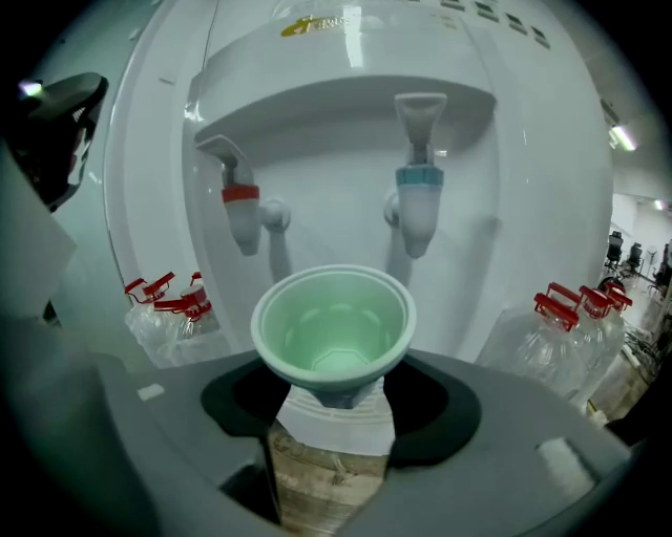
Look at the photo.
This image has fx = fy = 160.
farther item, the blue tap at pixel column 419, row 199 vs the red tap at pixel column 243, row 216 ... red tap
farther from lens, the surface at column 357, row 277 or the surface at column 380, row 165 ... surface at column 380, row 165
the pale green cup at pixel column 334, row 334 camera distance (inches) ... 4
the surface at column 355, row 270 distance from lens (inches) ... 3
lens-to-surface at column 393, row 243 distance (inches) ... 5
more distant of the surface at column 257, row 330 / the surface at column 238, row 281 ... surface at column 238, row 281
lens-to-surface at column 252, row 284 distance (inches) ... 6
